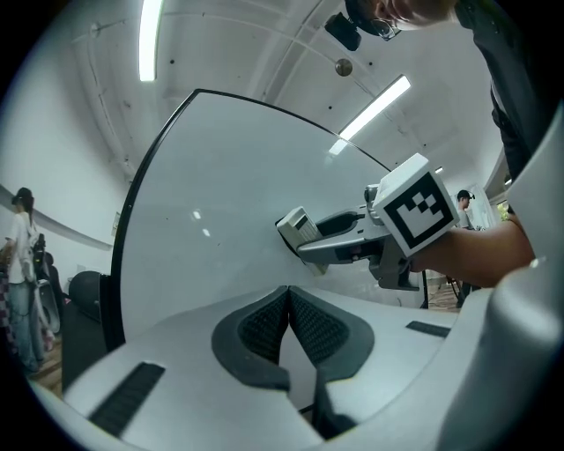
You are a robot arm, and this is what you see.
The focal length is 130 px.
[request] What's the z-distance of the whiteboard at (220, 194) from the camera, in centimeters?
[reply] 23.2 centimeters
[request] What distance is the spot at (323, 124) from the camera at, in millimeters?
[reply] 2028 millimeters
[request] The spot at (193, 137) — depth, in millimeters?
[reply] 237 millimeters
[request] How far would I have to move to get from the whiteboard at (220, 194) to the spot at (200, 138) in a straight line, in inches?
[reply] 6.2 inches
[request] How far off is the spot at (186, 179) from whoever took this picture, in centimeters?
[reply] 20.9 centimeters
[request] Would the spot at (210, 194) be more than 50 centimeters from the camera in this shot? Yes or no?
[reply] no
